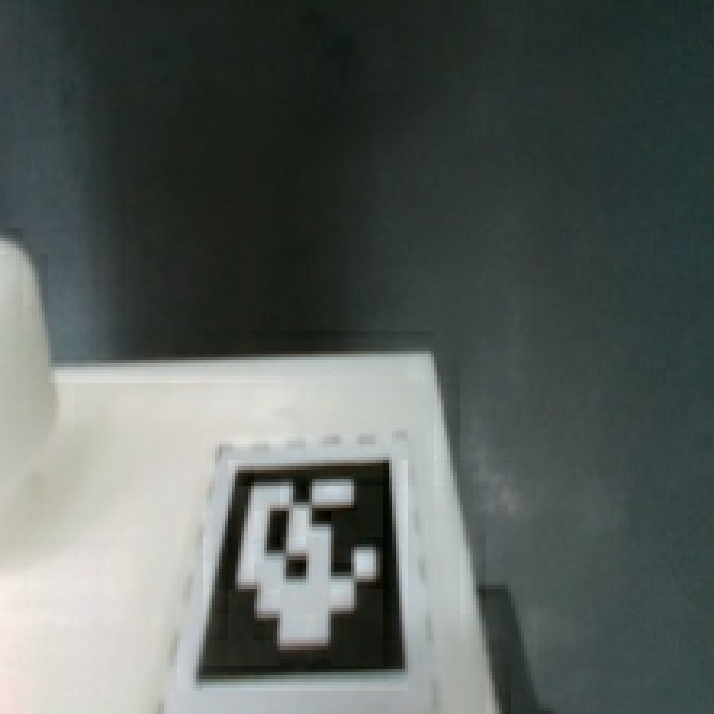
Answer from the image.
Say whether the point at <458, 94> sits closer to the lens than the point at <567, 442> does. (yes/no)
yes
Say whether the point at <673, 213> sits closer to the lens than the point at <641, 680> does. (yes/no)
yes
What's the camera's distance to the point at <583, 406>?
The point at <583, 406> sits 14.2 centimetres from the camera.
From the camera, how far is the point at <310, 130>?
Seen from the camera, the point at <310, 130> lies at a depth of 12.5 centimetres.
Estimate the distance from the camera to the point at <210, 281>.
The distance from the camera to the point at <210, 281> is 13.3 centimetres.
